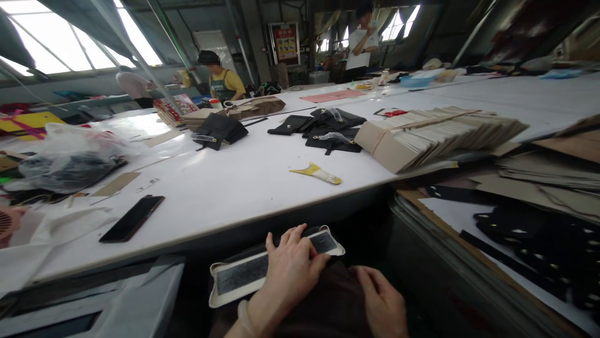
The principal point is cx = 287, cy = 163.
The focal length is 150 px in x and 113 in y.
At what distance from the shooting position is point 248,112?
1.061m

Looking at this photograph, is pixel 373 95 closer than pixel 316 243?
No

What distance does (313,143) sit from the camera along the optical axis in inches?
25.41

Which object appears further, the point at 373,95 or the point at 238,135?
the point at 373,95

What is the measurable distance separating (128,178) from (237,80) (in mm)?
1750

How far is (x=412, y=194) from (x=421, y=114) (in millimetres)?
412

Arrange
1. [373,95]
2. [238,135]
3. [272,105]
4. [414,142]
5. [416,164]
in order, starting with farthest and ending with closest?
[373,95]
[272,105]
[238,135]
[416,164]
[414,142]

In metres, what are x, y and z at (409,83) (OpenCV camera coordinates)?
(1.112, -0.968, 1.329)

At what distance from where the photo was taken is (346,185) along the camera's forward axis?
1.430 feet

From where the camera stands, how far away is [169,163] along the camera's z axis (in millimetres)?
653

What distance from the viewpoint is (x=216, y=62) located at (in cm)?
154.2

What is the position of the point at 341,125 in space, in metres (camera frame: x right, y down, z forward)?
(0.269, -0.249, 0.729)

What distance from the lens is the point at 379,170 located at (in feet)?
1.573

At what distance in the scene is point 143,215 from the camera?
1.396 feet

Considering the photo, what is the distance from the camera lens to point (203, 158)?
673mm

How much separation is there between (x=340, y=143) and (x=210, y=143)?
23.81 inches

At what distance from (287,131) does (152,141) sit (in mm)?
814

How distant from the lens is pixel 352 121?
764 millimetres

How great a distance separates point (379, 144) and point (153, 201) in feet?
2.537

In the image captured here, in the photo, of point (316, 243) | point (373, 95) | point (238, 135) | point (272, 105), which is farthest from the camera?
point (373, 95)

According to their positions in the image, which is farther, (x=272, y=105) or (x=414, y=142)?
(x=272, y=105)

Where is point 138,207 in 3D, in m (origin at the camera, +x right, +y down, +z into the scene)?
(-0.462, 0.181, 0.448)

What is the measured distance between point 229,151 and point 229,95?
1477mm
